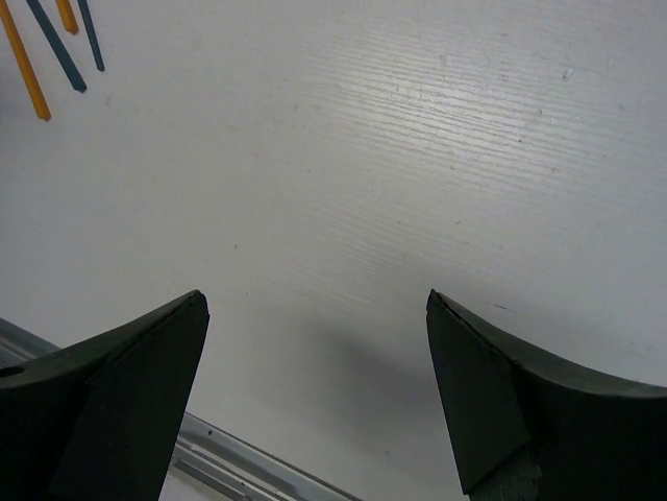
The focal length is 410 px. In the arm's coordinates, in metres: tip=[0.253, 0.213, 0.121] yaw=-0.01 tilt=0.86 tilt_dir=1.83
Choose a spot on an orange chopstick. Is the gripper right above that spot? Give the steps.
Orange chopstick: pixel (28, 67)
Where the gripper would land: (376, 271)
Error right in the image ≈ -0.267 m
Error up in the image ≈ 0.147 m
Image right, in the arm's axes = (cos(yaw), sin(yaw)) = (cos(-0.01), sin(-0.01)) = (1.000, -0.010)
Image up, in the arm's axes = (-sin(yaw), cos(yaw)) = (0.010, 1.000)
Move = error right · image right + error up · image up = -0.267 · (1.000, -0.010) + 0.147 · (0.010, 1.000) = (-0.266, 0.150) m
Target = tip + move = (0.253, 0.213) + (-0.266, 0.150) = (-0.013, 0.363) m
Length of the move = √((-0.266)² + 0.150²) = 0.305 m
Lined up (within 0.02 m)? 0.305 ≥ 0.02, so no
